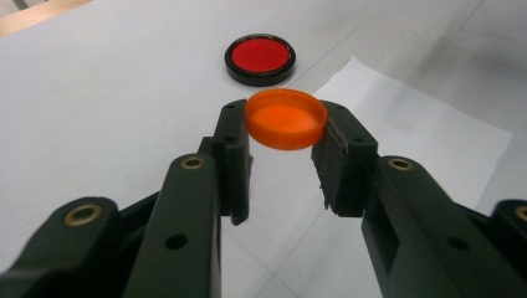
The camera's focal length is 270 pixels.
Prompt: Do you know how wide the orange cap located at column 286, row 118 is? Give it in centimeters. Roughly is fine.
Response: 3 centimeters.

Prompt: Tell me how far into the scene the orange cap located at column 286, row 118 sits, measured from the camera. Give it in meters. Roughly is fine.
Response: 0.11 meters.

